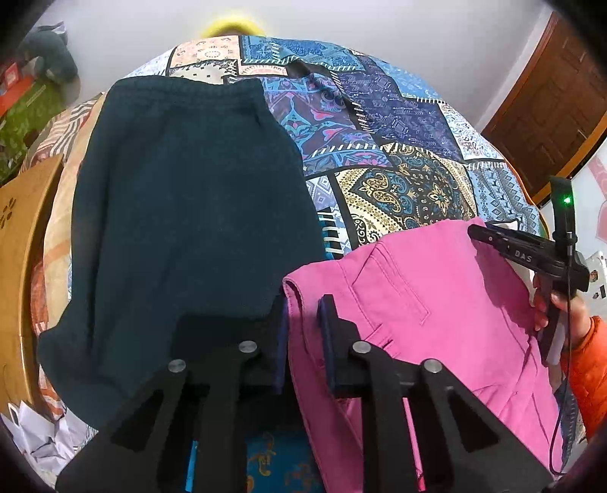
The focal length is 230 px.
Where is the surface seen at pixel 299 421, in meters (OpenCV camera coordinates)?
(-0.003, 0.105, 0.109)

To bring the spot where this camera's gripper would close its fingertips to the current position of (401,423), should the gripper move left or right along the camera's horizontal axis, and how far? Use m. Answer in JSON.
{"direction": "right", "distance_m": 0.025}

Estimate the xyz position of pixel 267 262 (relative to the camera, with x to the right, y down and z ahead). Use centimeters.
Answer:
(-2.2, 1.0, 13.8)

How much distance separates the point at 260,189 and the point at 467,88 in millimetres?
2065

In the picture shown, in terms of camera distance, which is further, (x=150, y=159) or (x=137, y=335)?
(x=150, y=159)

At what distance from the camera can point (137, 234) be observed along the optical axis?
5.30 inches

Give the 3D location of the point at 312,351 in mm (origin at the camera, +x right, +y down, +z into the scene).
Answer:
(4, 50, 102)

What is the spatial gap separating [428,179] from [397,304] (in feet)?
0.53

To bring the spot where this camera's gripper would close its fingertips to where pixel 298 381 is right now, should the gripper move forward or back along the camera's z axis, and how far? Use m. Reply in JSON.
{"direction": "back", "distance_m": 0.031}

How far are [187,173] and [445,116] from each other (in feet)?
1.52

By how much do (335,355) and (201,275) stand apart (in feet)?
0.32

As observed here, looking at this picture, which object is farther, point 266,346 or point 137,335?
point 137,335

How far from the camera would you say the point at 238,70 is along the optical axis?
305mm

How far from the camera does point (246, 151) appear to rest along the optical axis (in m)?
0.17

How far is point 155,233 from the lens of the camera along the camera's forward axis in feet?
0.45

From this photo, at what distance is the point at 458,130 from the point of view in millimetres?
343

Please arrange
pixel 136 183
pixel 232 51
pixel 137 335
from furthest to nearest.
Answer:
pixel 232 51 → pixel 136 183 → pixel 137 335

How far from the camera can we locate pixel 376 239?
173 millimetres

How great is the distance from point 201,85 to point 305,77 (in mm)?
231

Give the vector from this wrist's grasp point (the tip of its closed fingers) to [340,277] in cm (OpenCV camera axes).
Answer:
(2.1, -1.6, 0.5)

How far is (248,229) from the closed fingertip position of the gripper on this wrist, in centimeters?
5.9

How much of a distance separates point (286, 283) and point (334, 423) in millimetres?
77

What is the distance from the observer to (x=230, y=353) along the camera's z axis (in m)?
0.07

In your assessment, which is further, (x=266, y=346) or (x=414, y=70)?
(x=414, y=70)

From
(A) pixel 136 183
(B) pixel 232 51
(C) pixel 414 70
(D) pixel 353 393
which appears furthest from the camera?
(C) pixel 414 70

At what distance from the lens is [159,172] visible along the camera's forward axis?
0.15 m

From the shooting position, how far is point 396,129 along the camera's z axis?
346mm
